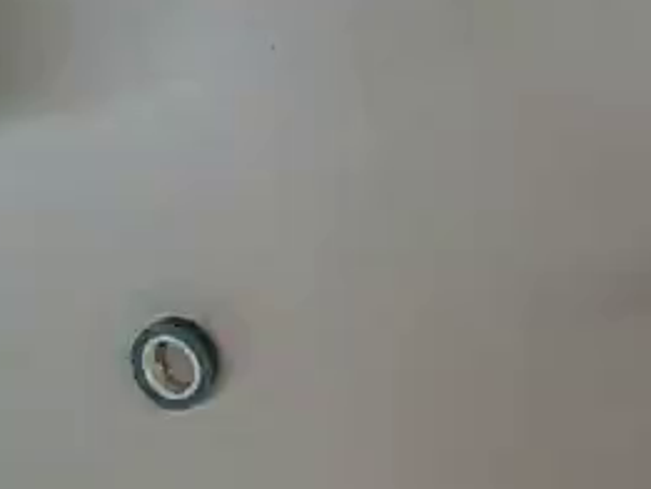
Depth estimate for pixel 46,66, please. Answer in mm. 599
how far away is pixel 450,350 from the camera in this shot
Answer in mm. 595
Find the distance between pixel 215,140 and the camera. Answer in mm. 593
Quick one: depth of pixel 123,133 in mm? 599
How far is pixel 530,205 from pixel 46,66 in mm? 300
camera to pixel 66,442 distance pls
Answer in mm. 636
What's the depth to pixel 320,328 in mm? 602
